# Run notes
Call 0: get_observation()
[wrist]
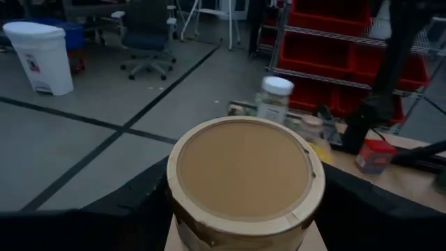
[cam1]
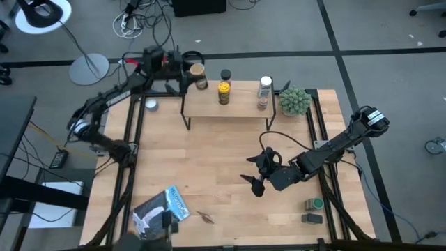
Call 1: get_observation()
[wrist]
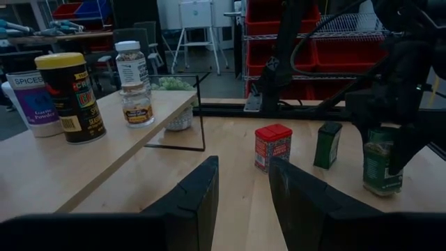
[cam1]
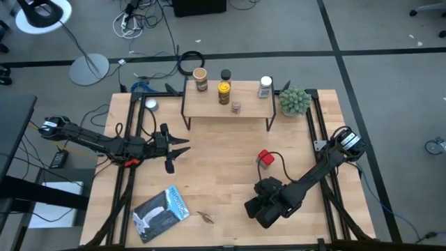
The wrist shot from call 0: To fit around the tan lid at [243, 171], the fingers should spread 5.5 cm.
